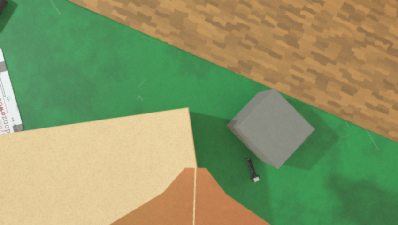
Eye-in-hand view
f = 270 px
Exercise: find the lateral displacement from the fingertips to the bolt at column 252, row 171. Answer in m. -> 0.06 m right.
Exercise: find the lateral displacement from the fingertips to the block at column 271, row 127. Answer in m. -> 0.07 m right.
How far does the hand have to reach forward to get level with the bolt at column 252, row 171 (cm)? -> About 13 cm.
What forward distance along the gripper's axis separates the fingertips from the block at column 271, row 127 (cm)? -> About 10 cm.
